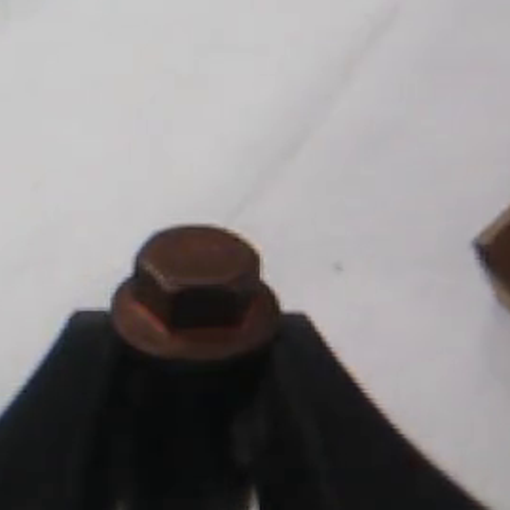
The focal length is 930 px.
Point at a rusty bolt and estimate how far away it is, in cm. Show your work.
Pixel: (196, 302)
Endpoints: (118, 292), (272, 292)
Apparent size = 272 - 118 = 154 px
Physical size ≈ 1.9 cm
Depth = focal length × physical size / apparent size = 930 × 1.9 / 154 = 11.5 cm
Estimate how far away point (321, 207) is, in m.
0.425
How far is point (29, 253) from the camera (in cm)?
48.9
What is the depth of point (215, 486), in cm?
11.2
